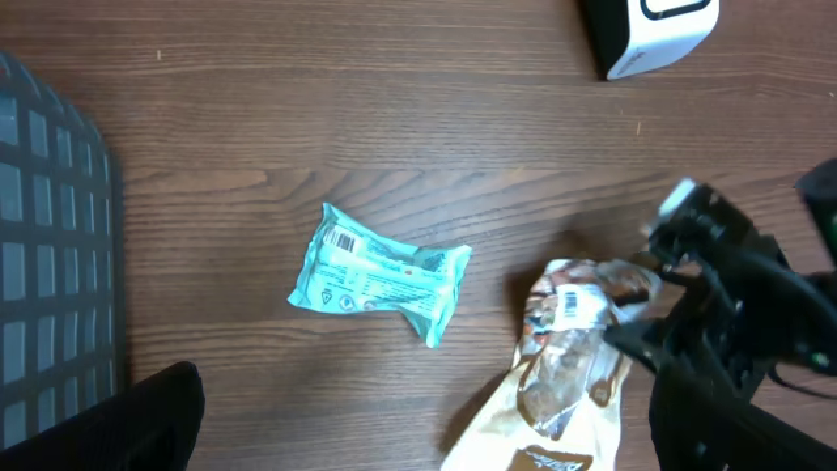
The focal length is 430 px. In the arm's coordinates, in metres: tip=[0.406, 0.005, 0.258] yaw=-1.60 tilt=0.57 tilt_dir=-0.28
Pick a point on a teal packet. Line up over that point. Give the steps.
Teal packet: pixel (368, 272)
Spot straight below the gripper: (369, 309)
Gap right in the image: about -0.002 m
Gap up in the image: about 0.029 m
Image right, in the arm's axes = (cos(yaw), sin(yaw)) = (cos(-1.60), sin(-1.60)) = (-0.029, -1.000)
Image up, in the arm's axes = (-sin(yaw), cos(yaw)) = (1.000, -0.029)
Move = gap right * image right + gap up * image up = -0.002 * (-0.029, -1.000) + 0.029 * (1.000, -0.029) = (0.029, 0.001) m
Target = tip + move = (0.406, 0.005) + (0.029, 0.001) = (0.435, 0.006) m
Distance to move = sqrt(0.029^2 + 0.001^2) = 0.029 m
Lined up already (within 0.02 m)? 0.029 >= 0.02, so no
